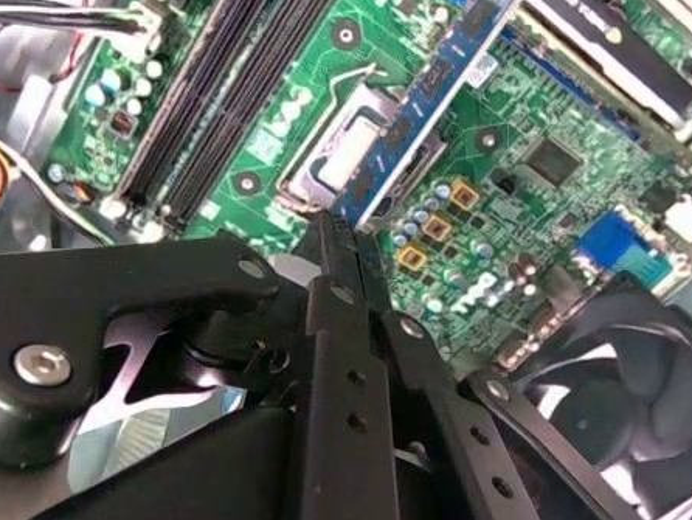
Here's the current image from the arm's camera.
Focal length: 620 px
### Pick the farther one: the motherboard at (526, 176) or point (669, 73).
motherboard at (526, 176)

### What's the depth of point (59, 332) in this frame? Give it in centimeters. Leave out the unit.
8

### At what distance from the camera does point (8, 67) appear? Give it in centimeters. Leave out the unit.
26

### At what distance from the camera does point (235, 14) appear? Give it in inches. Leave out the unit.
9

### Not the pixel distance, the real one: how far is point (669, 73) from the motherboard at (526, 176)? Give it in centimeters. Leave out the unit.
9

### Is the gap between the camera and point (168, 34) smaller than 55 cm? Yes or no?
Yes

